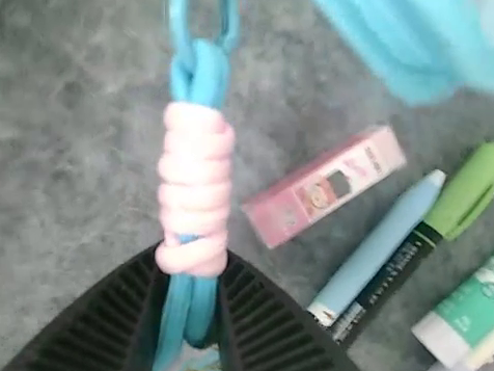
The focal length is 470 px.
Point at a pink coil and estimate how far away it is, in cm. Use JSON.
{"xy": [195, 162], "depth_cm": 10.7}
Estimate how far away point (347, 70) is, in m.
0.176
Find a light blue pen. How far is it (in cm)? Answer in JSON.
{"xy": [416, 201], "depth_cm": 17.9}
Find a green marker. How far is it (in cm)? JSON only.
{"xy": [471, 188], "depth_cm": 18.0}
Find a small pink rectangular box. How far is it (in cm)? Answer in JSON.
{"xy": [312, 191], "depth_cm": 16.6}
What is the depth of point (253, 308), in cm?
10.4
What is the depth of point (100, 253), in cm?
17.8
